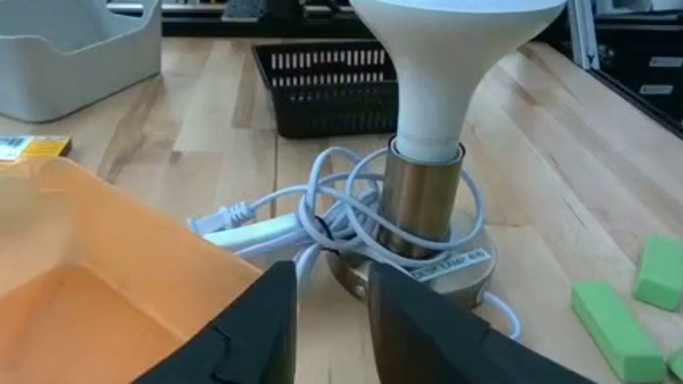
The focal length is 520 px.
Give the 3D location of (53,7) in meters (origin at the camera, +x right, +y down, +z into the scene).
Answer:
(-0.346, -0.223, 0.581)

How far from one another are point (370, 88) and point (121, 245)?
0.27 meters

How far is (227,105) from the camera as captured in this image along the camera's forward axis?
518mm

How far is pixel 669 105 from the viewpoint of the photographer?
2.820ft

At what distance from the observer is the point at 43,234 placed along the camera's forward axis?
288 millimetres

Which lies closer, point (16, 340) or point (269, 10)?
point (16, 340)

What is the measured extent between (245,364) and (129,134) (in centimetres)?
44.4

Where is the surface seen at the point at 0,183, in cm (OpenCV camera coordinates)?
(-19.1, -0.5, 26.9)

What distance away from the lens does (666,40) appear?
805 millimetres

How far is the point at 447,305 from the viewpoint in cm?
8.5

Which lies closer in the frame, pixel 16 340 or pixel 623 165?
pixel 16 340

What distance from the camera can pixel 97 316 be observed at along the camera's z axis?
0.27 m

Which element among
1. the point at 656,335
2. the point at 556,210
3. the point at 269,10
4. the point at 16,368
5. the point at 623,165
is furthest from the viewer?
the point at 269,10

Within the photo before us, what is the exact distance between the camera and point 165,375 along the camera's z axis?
0.195ft

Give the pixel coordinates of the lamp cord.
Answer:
(302, 221)

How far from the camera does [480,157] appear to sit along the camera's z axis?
0.47m

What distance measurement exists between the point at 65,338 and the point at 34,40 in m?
0.30

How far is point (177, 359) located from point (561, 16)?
814 mm
